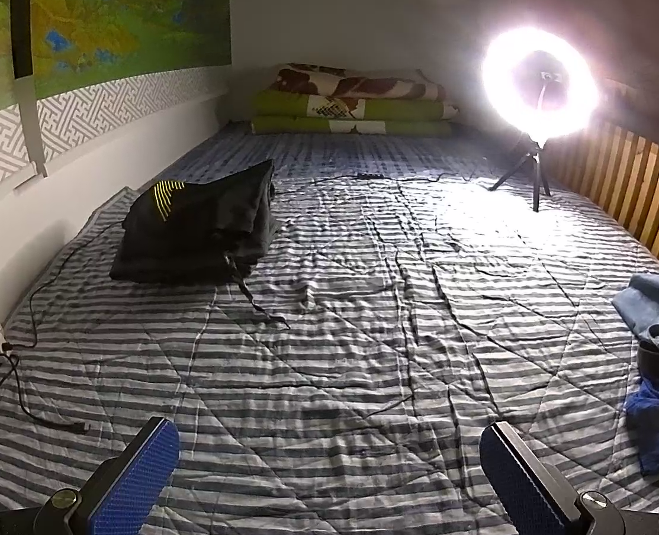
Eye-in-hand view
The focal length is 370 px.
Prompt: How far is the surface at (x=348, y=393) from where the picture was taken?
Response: Around 367 mm

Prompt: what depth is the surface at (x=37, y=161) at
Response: Around 512 mm

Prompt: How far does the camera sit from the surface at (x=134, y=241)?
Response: Around 498 mm

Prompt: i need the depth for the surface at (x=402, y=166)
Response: Around 1051 mm

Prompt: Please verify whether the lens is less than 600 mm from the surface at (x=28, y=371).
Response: Yes

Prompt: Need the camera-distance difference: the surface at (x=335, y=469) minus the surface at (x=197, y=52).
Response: Around -950 mm

